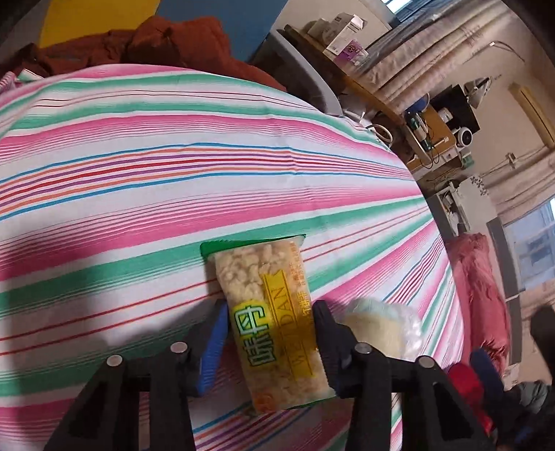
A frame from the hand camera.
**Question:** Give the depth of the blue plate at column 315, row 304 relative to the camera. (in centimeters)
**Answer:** I can't spot any blue plate.

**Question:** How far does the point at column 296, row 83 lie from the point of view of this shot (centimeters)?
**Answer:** 49.1 cm

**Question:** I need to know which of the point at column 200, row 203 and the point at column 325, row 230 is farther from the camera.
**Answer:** The point at column 325, row 230

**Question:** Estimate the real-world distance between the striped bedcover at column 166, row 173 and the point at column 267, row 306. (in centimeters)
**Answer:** 10.6 cm

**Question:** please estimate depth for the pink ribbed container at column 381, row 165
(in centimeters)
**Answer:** No pink ribbed container in view, so I can't say.

